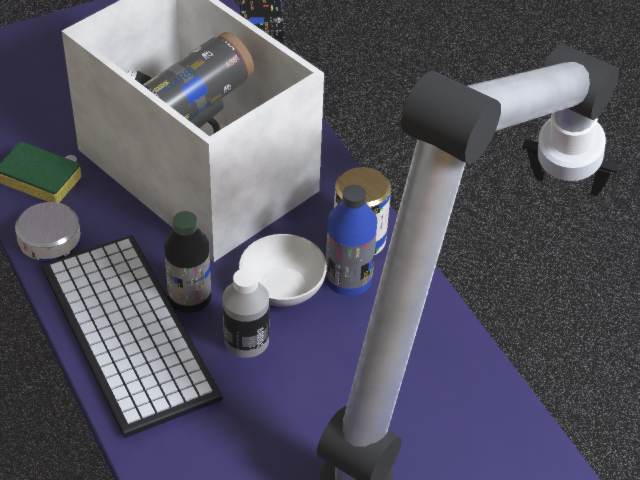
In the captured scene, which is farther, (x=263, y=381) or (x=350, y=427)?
(x=263, y=381)

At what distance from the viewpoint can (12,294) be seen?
297.0cm

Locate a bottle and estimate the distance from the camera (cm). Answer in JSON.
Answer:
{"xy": [351, 243], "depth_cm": 171.5}

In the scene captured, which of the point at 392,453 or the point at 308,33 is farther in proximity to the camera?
the point at 308,33

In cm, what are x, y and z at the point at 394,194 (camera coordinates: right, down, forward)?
(17.8, -10.9, 321.5)

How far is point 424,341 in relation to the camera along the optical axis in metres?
1.742

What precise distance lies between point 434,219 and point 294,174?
1.834ft

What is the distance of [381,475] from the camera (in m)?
1.511

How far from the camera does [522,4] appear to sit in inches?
146.98

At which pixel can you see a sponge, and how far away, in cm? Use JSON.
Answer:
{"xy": [39, 172], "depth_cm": 189.2}

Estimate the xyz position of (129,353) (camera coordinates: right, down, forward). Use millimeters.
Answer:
(-240, 143, 1694)

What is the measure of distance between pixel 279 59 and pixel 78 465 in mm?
1191

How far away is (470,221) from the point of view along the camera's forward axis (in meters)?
3.162

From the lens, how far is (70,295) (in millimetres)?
1755

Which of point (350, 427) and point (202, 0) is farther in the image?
point (202, 0)

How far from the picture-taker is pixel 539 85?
1406 millimetres

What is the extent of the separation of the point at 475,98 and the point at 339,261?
53.6cm

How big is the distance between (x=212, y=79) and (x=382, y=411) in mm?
552

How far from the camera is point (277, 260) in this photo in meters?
1.816
